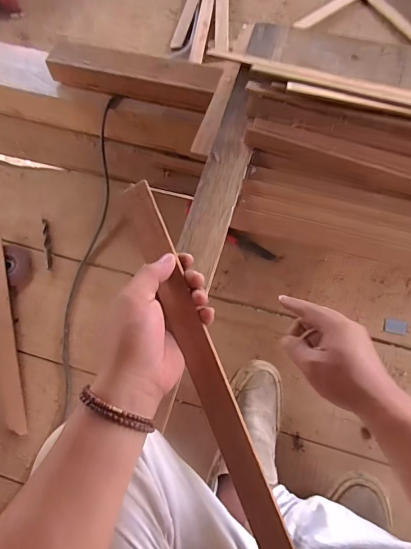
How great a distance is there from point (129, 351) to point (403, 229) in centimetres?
48.3

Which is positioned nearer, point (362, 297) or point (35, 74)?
point (362, 297)

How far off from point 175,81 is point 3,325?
0.583m

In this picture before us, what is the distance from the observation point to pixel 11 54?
0.847 meters

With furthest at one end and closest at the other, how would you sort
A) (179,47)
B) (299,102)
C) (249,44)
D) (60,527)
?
(179,47)
(249,44)
(299,102)
(60,527)

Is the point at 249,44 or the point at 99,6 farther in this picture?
the point at 99,6

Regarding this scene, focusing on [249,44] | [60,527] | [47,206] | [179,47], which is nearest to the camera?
[60,527]

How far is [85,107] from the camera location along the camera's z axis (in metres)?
0.822

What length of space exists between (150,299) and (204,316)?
0.054 meters

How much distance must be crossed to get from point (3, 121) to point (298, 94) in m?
0.628

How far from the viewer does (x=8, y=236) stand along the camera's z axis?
0.746m

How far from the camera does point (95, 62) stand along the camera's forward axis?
0.764 m

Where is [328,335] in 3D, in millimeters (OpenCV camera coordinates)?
(126, 63, 399)

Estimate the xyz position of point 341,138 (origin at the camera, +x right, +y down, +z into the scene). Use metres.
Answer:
(0.203, -0.202, 0.605)

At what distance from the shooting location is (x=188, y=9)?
1.014 metres

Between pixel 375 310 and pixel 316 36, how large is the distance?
1.574 feet

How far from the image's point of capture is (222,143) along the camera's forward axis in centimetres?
61.7

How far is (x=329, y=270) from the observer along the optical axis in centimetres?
72.3

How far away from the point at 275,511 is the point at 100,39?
1053mm

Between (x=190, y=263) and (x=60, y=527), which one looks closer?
(x=60, y=527)

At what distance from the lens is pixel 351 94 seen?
0.608m

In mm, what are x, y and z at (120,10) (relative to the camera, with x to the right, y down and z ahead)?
(-218, -666, 1021)

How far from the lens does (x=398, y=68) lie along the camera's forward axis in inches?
25.80
